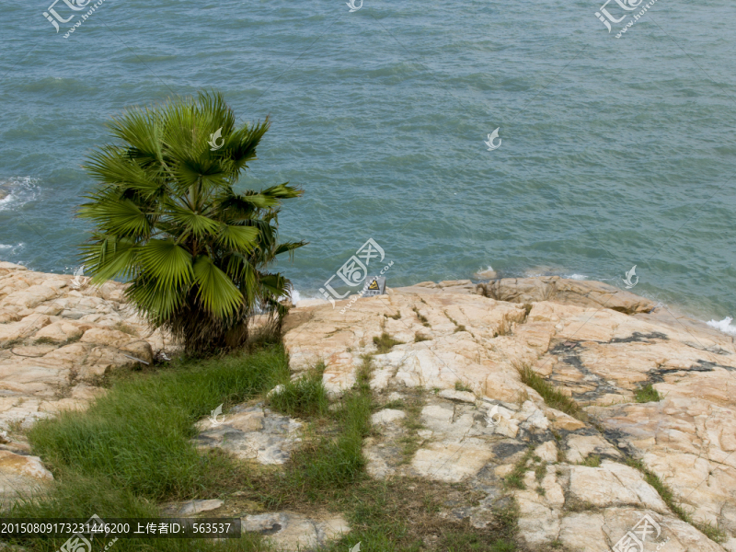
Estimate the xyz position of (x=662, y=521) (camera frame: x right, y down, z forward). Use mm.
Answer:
(2749, 2288, 5867)

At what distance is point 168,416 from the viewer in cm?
720

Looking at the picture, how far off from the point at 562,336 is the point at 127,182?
23.9 feet

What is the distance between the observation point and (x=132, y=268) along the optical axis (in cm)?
889

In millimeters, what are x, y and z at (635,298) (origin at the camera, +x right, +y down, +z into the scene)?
(7194, 608, 16924)

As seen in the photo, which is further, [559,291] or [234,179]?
[559,291]

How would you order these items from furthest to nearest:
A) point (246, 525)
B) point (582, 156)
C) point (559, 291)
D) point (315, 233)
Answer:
point (582, 156) → point (315, 233) → point (559, 291) → point (246, 525)

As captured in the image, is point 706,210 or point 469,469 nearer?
point 469,469

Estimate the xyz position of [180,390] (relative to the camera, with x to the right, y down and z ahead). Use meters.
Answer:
(-2.42, 1.48, 8.01)

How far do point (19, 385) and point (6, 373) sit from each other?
550 millimetres

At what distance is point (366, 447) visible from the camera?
22.9 ft

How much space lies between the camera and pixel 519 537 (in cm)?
566

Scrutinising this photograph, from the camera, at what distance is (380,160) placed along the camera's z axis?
78.7ft

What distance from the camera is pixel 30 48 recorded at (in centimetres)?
3315

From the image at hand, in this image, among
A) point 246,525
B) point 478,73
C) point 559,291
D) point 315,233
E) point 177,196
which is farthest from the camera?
point 478,73

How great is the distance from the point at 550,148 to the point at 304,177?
993 cm

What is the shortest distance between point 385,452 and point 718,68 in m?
31.7

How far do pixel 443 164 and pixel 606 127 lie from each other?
7.81 m

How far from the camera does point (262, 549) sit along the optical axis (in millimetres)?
5366

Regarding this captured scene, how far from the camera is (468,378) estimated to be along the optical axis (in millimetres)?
8215

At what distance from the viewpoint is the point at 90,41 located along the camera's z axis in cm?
3418

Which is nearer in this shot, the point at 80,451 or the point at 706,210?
the point at 80,451

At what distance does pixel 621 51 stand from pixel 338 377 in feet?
102
